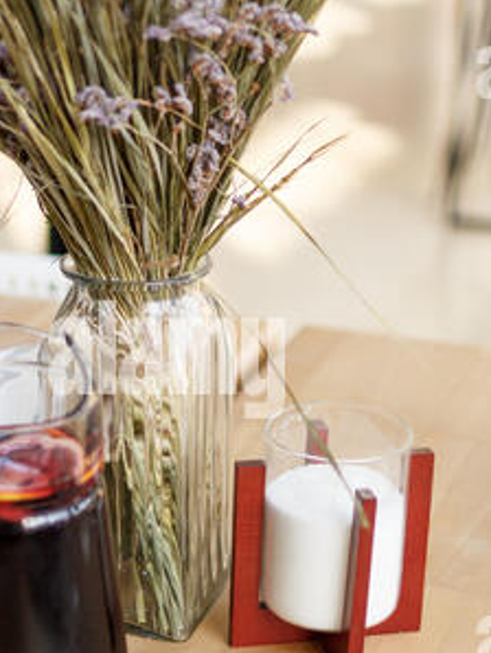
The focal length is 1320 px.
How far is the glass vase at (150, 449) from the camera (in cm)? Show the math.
Edges: (69, 258), (160, 639)
Real span ≈ 25.4 cm
Span in the image = √((160 − 69)² + (639 − 258)²) = 392 px
Distance = focal length × real span ÷ span in the image = 1320 × 25.4 ÷ 392 = 85.5 cm
